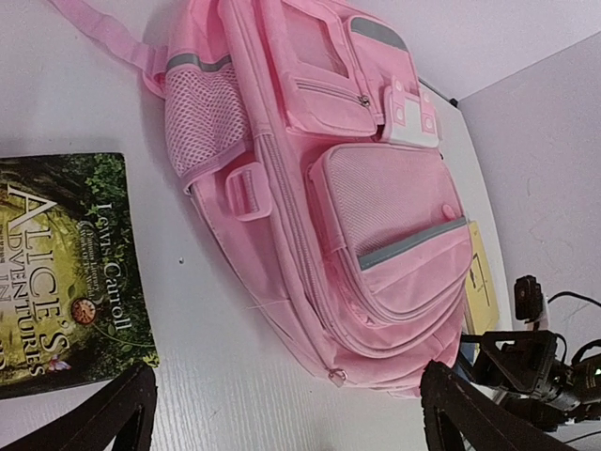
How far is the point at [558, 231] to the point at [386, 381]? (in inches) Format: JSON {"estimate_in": 27.0}
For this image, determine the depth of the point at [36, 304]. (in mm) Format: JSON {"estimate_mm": 148}
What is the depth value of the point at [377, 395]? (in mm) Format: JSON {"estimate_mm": 307}
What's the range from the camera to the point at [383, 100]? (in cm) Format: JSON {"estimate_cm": 30.0}
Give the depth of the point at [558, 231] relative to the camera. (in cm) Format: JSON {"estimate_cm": 59.1}
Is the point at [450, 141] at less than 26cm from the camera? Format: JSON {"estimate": false}
